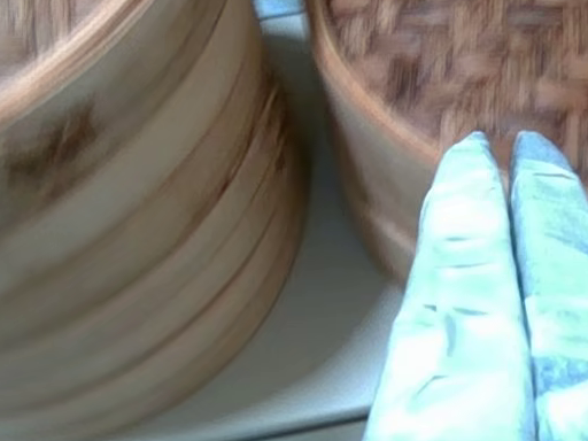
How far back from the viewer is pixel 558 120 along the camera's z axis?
298 mm

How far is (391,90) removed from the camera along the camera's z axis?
12.42 inches

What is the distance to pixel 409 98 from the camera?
313 mm

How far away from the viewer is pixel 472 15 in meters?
0.329

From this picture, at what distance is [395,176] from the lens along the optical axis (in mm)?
314

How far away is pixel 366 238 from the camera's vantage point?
414 millimetres

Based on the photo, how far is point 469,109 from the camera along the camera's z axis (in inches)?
12.11

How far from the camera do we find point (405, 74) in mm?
319

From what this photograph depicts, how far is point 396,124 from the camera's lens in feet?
0.974
